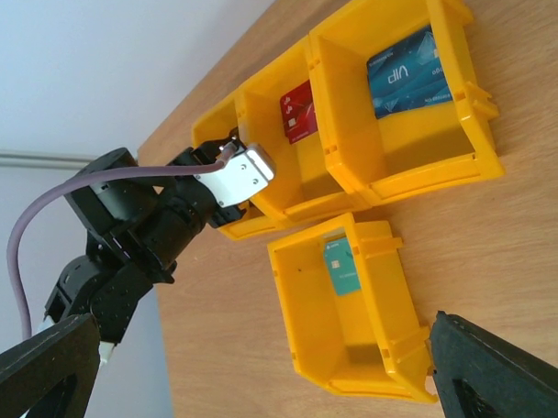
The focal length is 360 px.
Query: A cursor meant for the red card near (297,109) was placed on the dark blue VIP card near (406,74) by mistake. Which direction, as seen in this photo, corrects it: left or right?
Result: left
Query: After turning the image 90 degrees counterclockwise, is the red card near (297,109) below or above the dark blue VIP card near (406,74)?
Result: below
